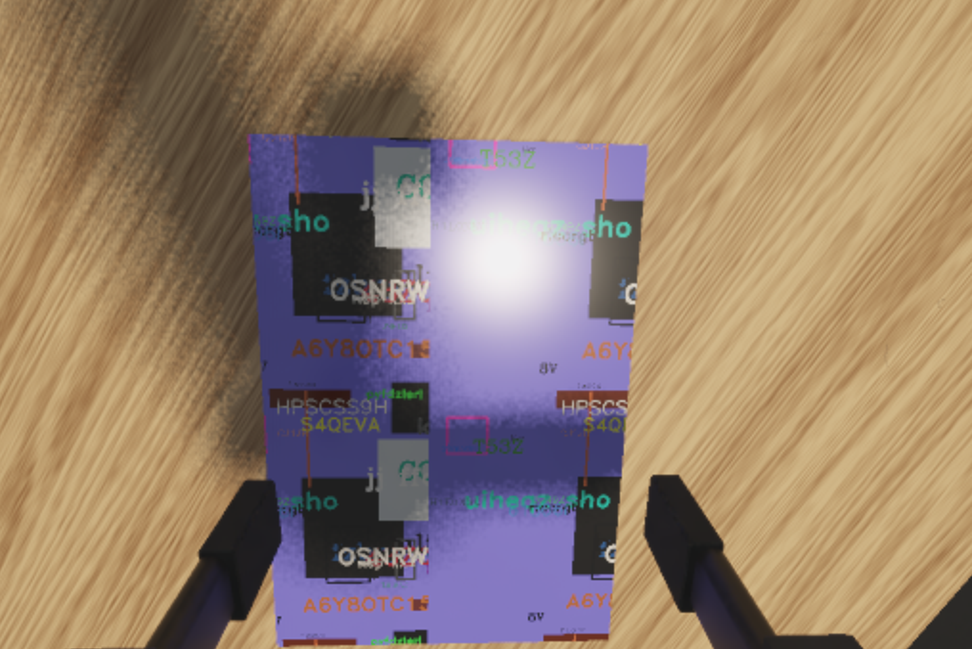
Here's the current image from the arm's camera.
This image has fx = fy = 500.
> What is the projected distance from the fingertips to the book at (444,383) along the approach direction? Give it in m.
~0.038 m
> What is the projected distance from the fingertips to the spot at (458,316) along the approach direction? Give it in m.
~0.041 m
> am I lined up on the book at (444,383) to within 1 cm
No
